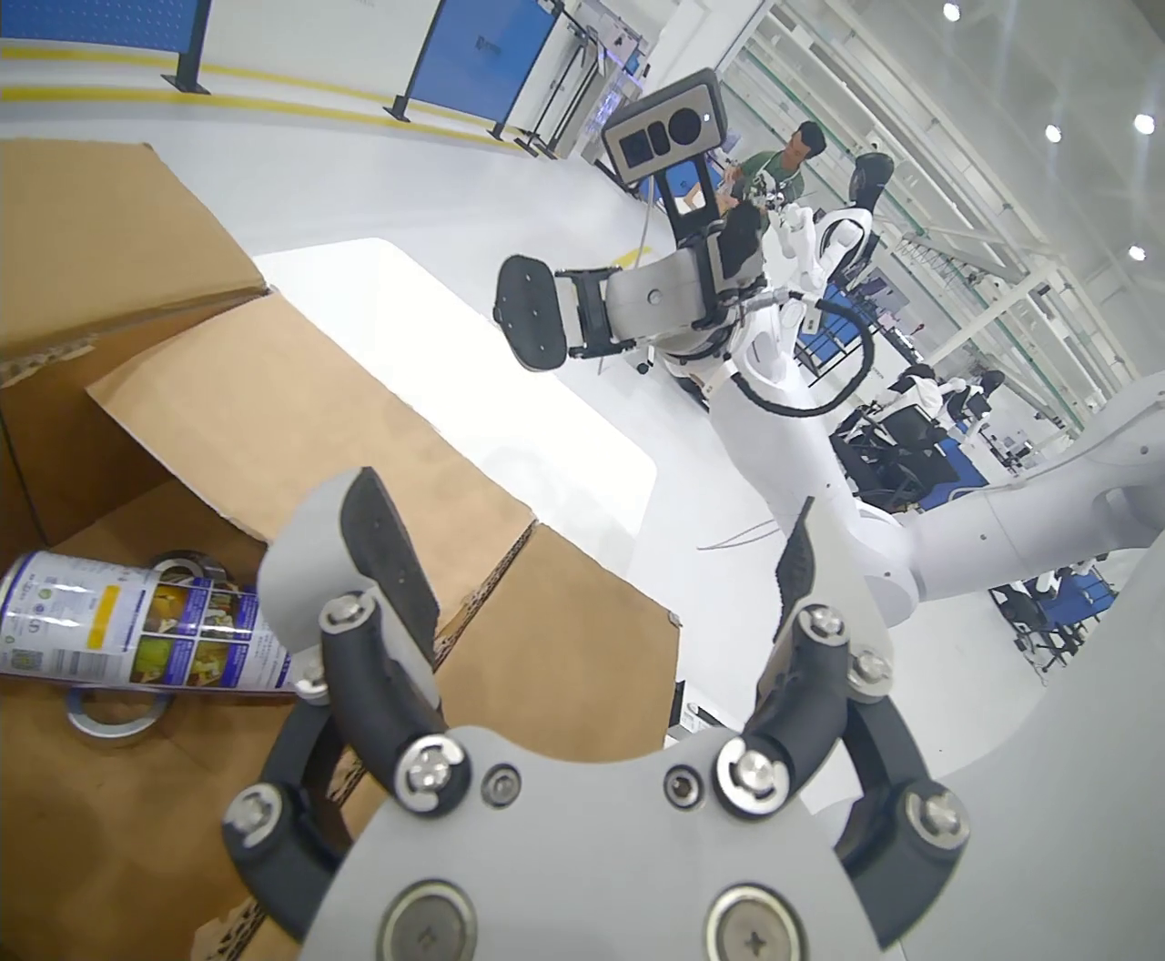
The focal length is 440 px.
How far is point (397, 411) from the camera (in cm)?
28.2
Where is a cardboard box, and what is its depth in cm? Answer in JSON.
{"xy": [171, 405], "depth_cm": 21.9}
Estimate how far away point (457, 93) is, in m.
2.85
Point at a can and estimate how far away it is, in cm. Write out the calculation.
Location: (204, 622)
Endpoints: (141, 688), (149, 570)
Size in pixels = sqrt((149 - 141)^2 + (688 - 570)^2) = 118 px
Actual size: about 6.1 cm
Distance = focal length * actual size / size in pixels = 440 * 6.1 / 118 = 22.7 cm
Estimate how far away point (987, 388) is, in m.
3.88
